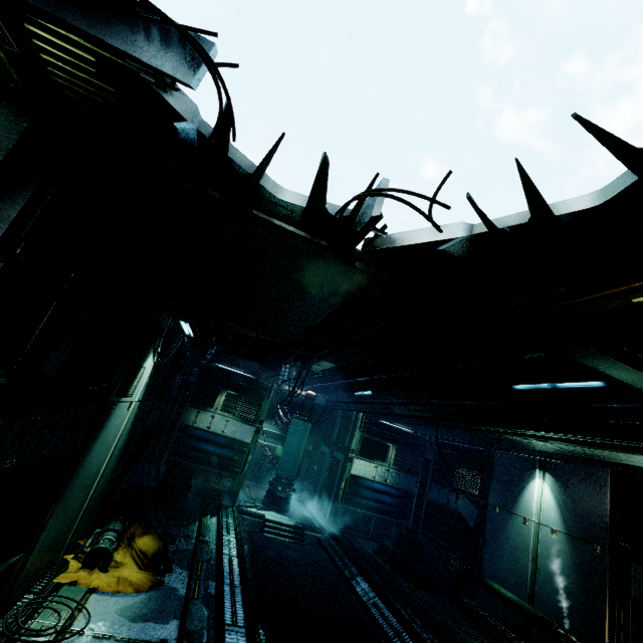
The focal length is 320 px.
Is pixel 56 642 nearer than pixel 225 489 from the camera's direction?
Yes

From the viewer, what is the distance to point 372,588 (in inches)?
325

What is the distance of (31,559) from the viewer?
4094 millimetres

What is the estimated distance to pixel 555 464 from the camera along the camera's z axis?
867 centimetres

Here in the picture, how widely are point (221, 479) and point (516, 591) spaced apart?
29.9ft

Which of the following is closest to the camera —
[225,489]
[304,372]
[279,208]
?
[279,208]

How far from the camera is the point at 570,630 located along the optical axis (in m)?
7.08

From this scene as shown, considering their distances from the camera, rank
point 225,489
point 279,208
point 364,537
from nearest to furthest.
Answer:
point 279,208 → point 225,489 → point 364,537

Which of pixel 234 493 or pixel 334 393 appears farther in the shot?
pixel 334 393

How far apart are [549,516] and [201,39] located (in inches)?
447

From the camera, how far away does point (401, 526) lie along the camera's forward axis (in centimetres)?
1260

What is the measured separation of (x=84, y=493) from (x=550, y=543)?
10393 mm

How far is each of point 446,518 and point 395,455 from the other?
271 cm

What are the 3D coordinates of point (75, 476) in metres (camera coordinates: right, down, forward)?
(-3.44, 2.18, 4.51)

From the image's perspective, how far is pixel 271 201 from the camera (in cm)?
240

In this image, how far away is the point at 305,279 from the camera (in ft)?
9.48

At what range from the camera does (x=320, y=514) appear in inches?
507

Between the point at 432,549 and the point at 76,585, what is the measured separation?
1119 cm

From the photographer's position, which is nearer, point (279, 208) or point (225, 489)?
point (279, 208)

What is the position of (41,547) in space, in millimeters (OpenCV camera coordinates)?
(-3723, 3001, 4277)

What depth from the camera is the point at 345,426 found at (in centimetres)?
1398

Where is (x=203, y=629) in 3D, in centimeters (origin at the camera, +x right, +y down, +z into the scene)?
(-175, 456, 477)

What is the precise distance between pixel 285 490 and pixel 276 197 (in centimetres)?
1282
